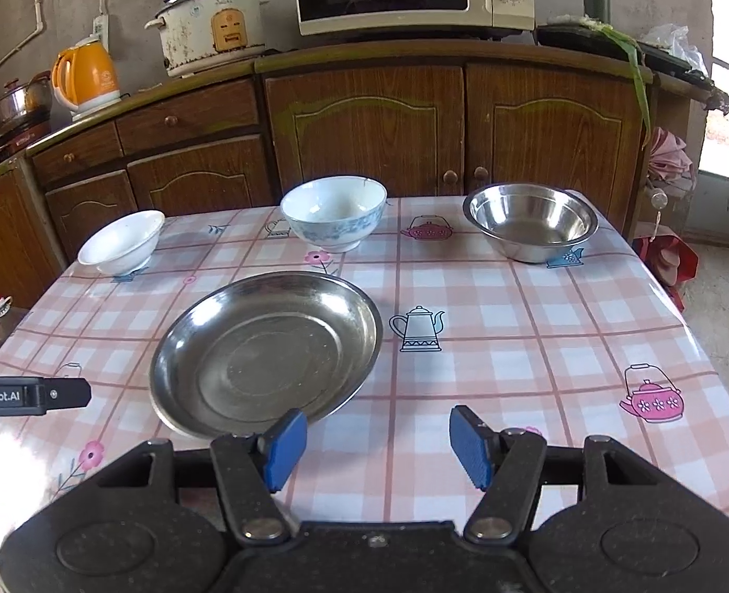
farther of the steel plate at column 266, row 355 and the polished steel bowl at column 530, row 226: polished steel bowl
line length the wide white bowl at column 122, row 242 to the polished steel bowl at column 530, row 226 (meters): 0.625
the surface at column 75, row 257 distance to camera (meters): 0.967
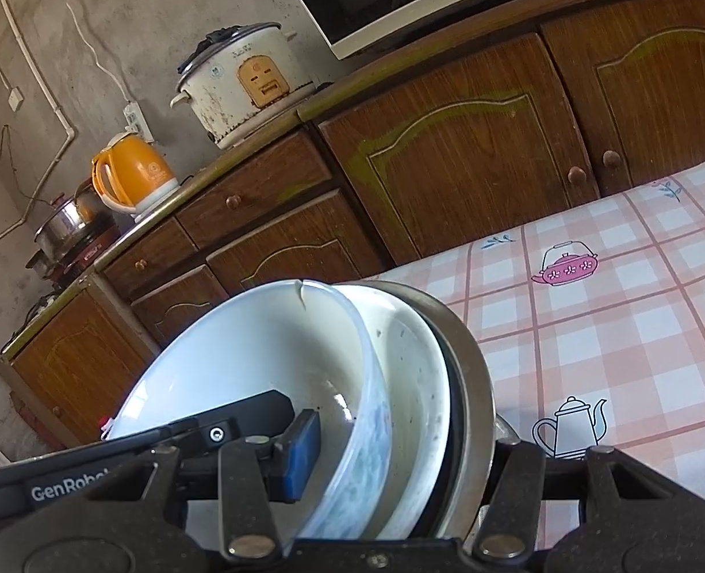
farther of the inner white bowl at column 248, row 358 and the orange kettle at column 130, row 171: orange kettle
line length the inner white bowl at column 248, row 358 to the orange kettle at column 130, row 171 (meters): 0.898
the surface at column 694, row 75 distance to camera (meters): 0.345
